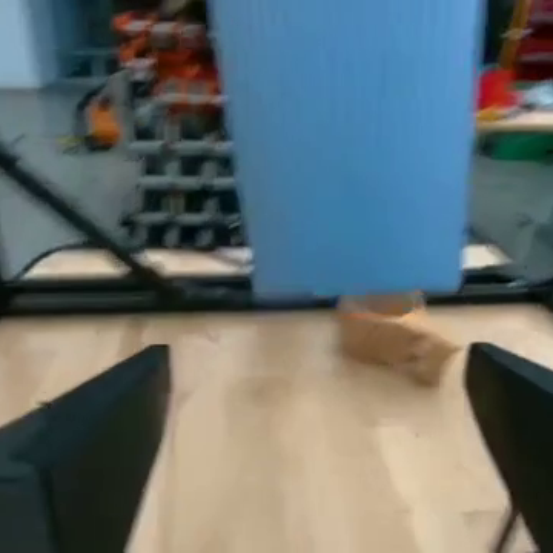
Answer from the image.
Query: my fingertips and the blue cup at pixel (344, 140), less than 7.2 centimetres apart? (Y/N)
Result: Y
